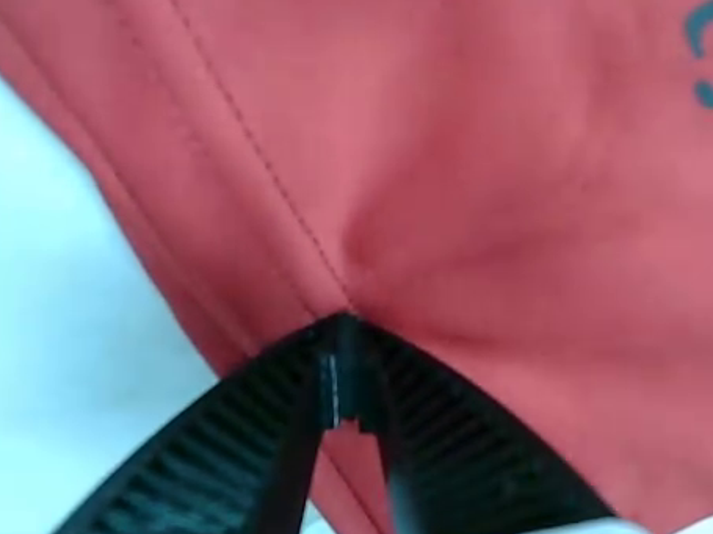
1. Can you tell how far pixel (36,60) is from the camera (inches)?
3.8 inches
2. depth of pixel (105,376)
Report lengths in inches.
5.0 inches
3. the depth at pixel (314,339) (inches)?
4.5 inches
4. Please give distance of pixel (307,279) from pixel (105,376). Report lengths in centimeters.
4.0 centimeters
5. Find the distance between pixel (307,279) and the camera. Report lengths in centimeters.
11.9 centimeters
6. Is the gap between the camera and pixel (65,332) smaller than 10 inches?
yep
